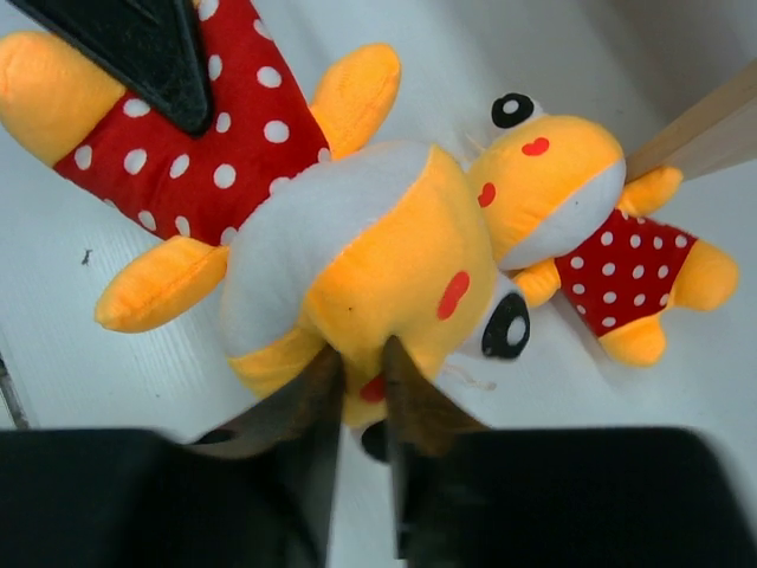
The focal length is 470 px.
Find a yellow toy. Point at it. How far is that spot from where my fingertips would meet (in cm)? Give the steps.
Where the fingertips would meet: at (364, 348), depth ≈ 14.9 cm
Yellow toy: at (571, 227), depth ≈ 28.6 cm
Ahead = object depth − fingertip depth = 28.6 − 14.9 = 13.7 cm
Right of the fingertips ≈ 12.2 cm
Down from the fingertips ≈ -5.6 cm
Total distance = √(ahead² + right² + down²) = √(13.7² + 12.2² + (-5.6)²) = 19.2 cm
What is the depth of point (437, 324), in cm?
16.2
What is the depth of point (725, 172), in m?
0.39
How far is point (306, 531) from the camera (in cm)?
7.4
